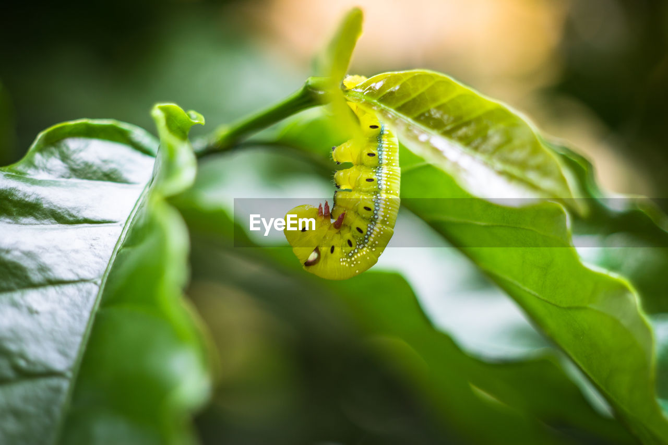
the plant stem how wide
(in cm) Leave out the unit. 0.3
